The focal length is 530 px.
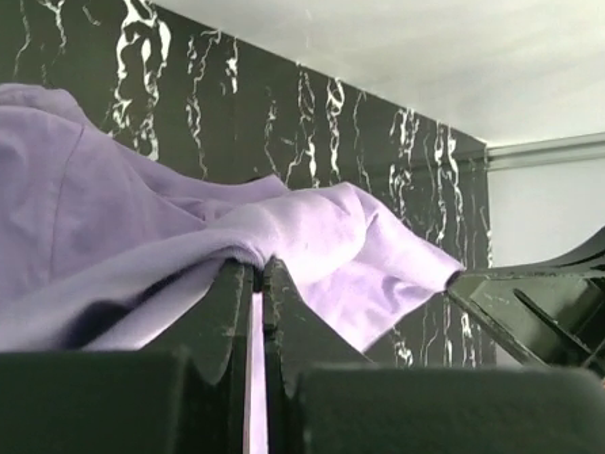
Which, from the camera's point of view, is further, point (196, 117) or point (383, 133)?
point (383, 133)

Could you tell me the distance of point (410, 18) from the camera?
1.254 feet

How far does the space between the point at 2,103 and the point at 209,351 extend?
0.225 m

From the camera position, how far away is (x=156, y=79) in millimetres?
342

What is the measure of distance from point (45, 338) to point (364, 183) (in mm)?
395

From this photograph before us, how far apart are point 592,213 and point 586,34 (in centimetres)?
42.0

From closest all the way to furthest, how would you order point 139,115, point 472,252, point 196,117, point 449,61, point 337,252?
point 337,252
point 139,115
point 196,117
point 449,61
point 472,252

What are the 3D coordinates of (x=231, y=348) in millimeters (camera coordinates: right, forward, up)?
(-11, 84, -19)

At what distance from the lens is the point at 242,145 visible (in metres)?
0.401

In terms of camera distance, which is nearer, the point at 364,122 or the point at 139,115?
the point at 139,115

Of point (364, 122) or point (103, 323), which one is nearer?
point (103, 323)

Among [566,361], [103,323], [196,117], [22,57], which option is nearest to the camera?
[103,323]

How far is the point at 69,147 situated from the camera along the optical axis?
0.818 ft

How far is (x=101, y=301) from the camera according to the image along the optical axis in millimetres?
164

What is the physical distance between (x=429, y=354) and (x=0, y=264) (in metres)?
0.490

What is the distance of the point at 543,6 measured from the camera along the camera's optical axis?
0.367m

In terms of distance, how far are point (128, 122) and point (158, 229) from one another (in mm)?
89

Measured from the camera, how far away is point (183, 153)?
0.357m

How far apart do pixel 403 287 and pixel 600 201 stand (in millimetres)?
602

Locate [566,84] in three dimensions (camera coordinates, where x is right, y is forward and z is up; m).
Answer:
(0.264, 0.539, 0.143)

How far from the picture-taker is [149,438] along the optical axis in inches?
1.25

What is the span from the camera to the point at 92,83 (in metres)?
0.306

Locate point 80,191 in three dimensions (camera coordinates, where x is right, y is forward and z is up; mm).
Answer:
(-109, 251, 17)
